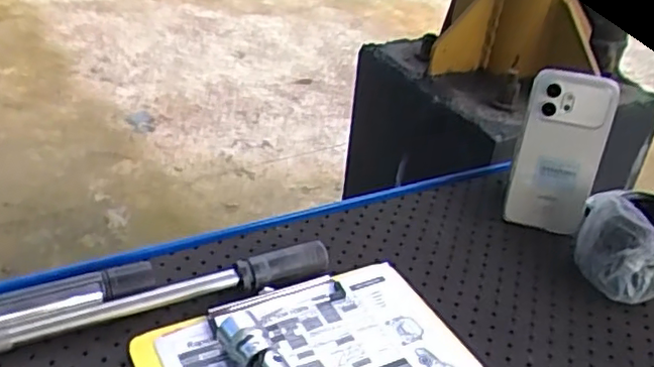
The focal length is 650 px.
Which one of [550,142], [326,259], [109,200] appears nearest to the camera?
[326,259]

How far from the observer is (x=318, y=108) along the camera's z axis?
2582mm

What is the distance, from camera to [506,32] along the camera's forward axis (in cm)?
87.3

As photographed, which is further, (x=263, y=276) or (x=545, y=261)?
(x=545, y=261)

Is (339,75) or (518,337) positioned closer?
(518,337)

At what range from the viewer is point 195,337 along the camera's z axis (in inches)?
19.06

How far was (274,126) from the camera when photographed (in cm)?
252.6

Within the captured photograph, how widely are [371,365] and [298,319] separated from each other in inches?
2.70

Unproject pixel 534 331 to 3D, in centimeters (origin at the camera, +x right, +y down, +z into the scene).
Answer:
(16.8, 12.0, 52.7)

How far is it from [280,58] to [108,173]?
3.271ft

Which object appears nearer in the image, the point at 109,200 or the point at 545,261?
the point at 545,261

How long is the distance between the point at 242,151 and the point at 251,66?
0.578 m

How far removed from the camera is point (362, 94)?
38.36 inches

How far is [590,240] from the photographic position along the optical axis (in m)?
0.572

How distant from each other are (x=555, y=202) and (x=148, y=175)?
175.3 centimetres

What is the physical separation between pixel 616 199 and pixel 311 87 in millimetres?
2187

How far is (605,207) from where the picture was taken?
0.566 m

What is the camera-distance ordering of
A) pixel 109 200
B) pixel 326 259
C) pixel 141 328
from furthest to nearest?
pixel 109 200 > pixel 326 259 > pixel 141 328

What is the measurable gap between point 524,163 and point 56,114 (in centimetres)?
223.5

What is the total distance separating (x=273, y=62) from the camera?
110.16 inches

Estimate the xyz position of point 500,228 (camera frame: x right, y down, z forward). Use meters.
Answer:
(0.171, 0.044, 0.641)

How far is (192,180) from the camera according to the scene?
2.107m

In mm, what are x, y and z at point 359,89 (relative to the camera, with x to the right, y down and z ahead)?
(49, -142, 975)
